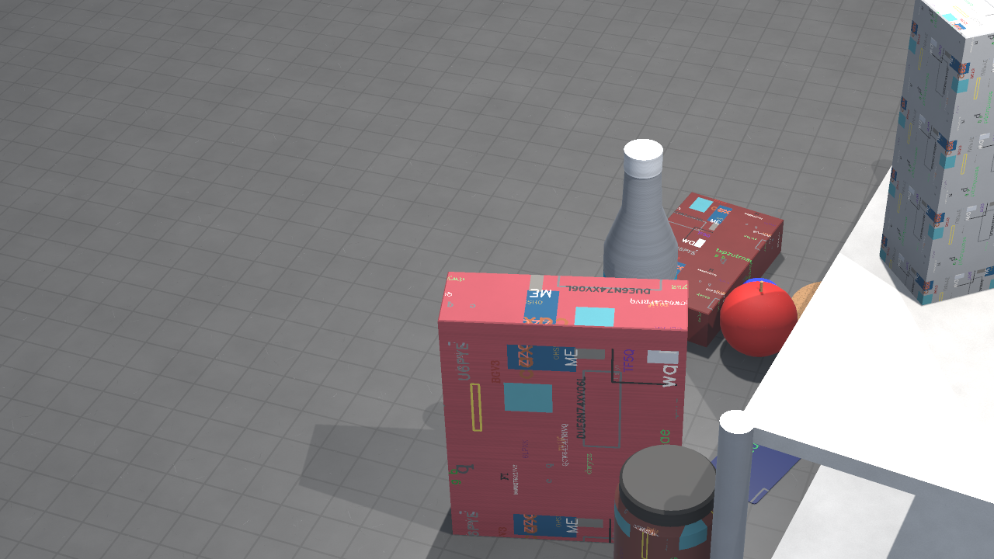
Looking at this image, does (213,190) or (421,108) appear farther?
(421,108)

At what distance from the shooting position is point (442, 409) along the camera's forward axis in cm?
135.8

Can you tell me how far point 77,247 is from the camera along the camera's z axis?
1560 millimetres

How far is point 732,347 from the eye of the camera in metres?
1.39

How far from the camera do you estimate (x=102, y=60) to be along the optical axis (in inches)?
72.74

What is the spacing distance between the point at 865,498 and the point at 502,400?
306 millimetres

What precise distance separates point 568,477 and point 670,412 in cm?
10.1

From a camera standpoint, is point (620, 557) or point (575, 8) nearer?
point (620, 557)

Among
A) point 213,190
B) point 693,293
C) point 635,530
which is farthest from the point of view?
point 213,190

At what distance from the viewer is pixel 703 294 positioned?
4.620 feet

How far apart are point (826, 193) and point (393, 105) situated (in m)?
0.48

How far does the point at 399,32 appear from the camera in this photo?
6.162 feet

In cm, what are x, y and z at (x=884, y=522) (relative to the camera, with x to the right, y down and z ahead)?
(29.4, 18.4, 122.1)

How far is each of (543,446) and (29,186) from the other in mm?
729

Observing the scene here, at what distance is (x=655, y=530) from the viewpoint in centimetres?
105.5

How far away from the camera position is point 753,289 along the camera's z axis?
54.13 inches

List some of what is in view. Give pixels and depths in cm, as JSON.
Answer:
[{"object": "box", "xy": [555, 396], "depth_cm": 114.5}]

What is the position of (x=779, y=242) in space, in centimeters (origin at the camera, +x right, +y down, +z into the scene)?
(26.4, -3.4, 150.3)
